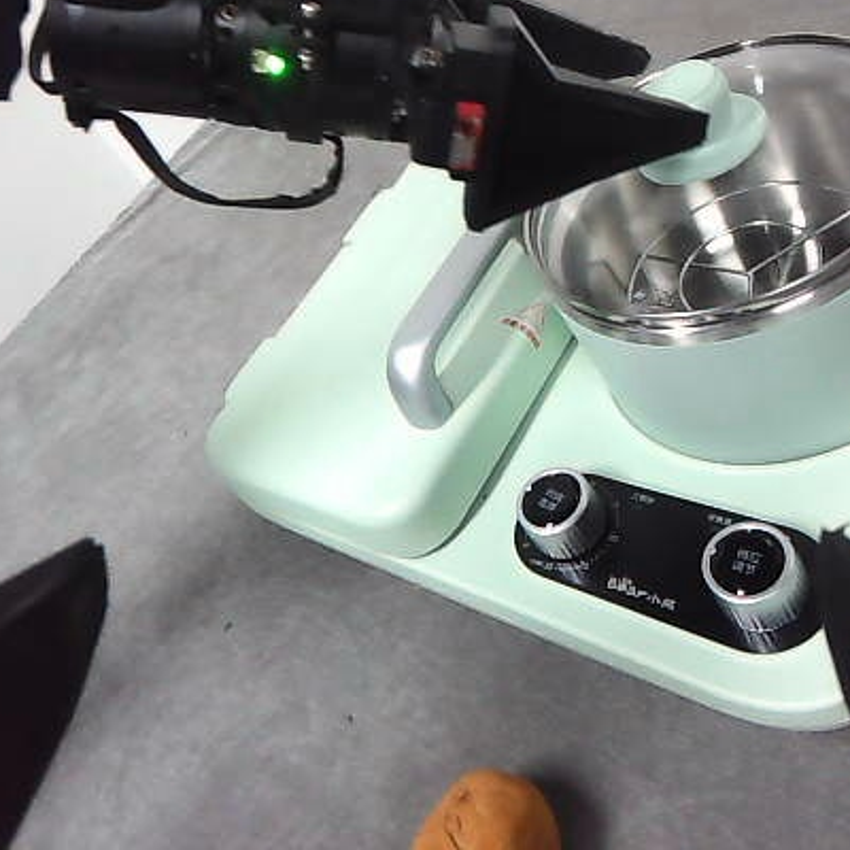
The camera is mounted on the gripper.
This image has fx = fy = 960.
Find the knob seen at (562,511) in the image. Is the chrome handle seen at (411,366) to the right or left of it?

left

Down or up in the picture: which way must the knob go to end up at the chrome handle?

up

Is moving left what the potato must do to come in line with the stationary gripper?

yes

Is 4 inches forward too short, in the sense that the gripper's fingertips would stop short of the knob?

yes

